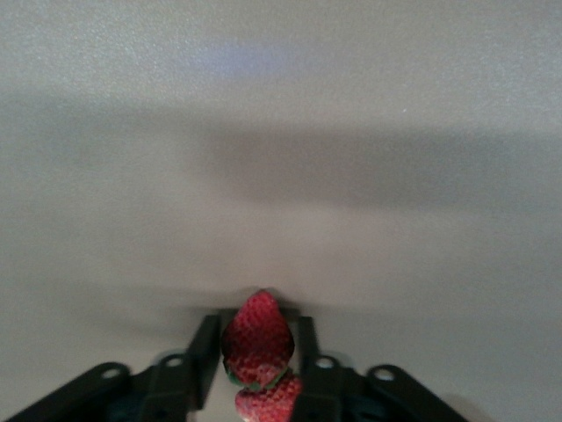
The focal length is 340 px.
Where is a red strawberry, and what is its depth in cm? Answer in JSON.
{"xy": [256, 342], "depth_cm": 14.1}
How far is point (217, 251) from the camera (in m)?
0.149
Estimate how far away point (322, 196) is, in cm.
14.1
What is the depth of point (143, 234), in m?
0.148
